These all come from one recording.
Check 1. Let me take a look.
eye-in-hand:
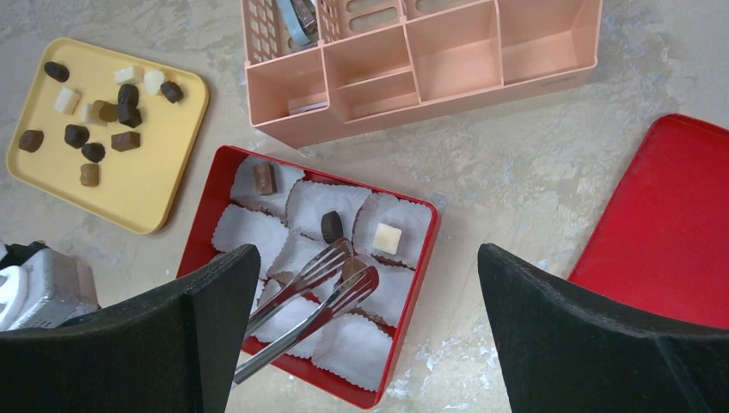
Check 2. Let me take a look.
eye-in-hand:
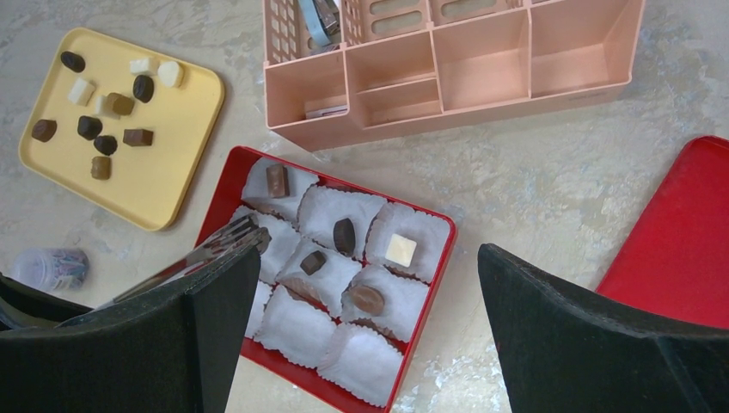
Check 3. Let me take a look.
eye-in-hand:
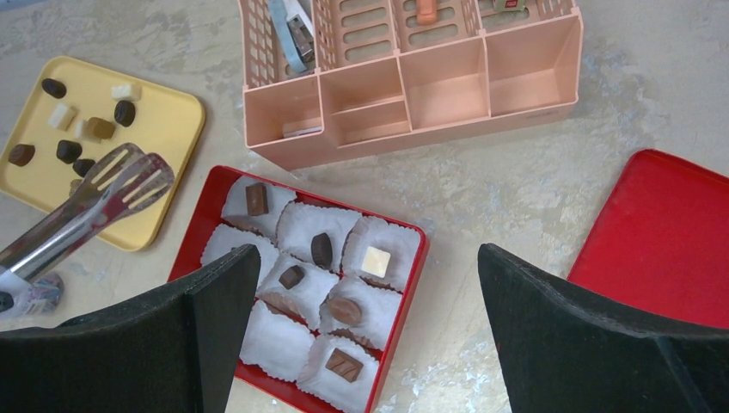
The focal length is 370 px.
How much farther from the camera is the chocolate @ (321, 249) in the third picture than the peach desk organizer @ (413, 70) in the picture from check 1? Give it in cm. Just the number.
5.4
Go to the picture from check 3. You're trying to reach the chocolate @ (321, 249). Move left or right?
left
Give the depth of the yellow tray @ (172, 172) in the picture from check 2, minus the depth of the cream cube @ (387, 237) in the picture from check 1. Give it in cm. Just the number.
9.4
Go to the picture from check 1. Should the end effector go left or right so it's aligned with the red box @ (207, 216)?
left
